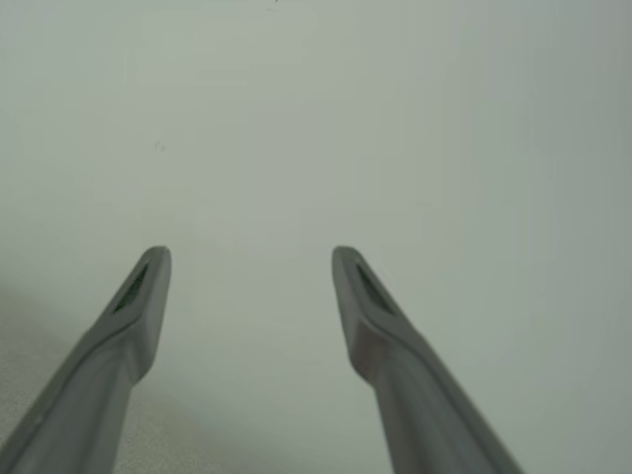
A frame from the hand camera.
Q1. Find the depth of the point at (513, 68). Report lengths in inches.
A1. 19.8 in

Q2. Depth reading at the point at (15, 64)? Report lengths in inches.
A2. 23.7 in

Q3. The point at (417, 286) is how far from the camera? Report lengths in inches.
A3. 20.9 in

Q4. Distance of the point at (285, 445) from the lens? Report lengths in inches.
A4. 22.5 in

